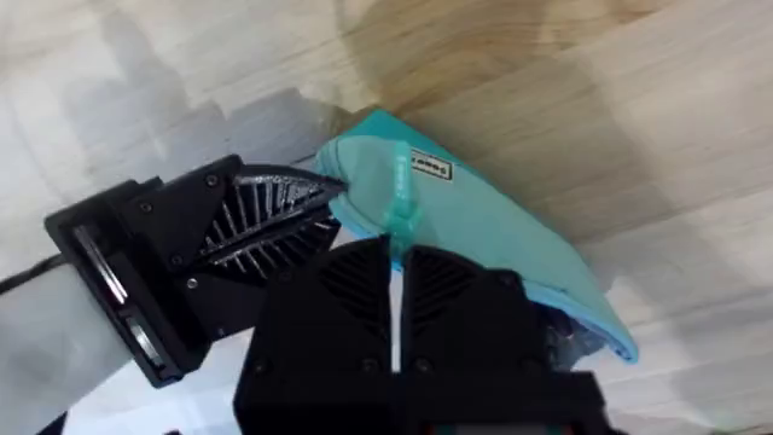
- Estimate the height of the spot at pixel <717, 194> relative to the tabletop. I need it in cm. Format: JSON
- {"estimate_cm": 0.0}
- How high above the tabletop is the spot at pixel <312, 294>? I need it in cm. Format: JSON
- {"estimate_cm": 20.8}
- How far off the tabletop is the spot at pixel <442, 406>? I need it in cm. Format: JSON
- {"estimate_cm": 23.8}
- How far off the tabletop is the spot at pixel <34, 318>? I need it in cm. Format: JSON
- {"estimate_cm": 16.5}
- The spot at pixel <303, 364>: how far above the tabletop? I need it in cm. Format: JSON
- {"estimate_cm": 23.1}
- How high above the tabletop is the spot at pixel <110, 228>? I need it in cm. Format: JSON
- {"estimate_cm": 12.9}
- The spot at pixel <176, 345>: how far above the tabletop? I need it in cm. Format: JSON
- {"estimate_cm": 14.4}
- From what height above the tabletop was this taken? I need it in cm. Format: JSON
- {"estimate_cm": 29.3}
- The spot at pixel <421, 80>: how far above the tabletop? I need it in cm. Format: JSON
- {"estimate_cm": 0.0}
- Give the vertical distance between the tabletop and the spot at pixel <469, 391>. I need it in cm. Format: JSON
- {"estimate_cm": 23.4}
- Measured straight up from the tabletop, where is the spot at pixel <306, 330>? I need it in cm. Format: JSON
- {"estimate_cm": 22.1}
